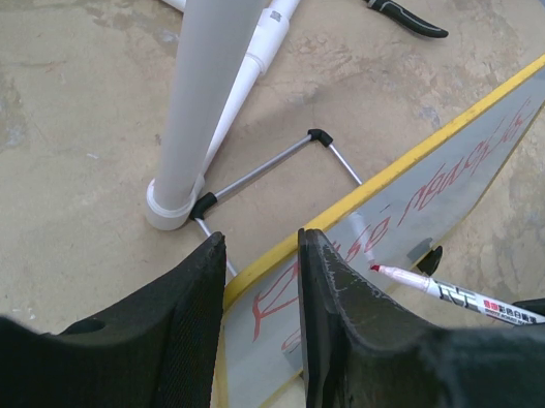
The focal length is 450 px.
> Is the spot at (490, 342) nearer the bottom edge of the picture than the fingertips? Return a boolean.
True
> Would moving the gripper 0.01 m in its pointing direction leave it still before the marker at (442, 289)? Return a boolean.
True
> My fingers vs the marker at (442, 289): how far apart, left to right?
94 mm to the right
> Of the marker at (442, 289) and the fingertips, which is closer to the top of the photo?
The fingertips
